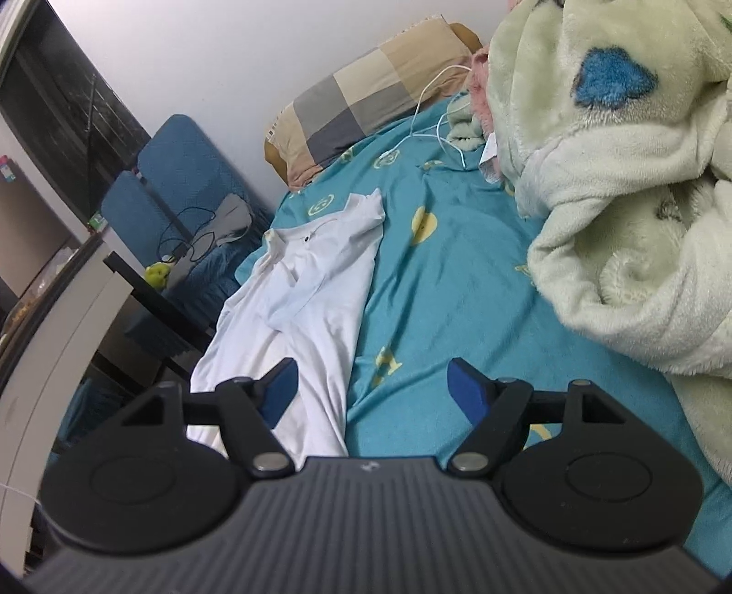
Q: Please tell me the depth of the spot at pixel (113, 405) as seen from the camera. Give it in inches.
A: around 52.4 in
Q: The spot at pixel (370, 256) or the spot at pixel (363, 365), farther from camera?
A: the spot at pixel (370, 256)
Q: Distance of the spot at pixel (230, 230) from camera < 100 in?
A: yes
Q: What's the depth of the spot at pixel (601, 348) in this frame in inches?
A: around 9.5 in
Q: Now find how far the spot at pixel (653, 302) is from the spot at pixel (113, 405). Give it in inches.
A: around 80.1 in
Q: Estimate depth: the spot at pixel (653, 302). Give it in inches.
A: around 4.2 in
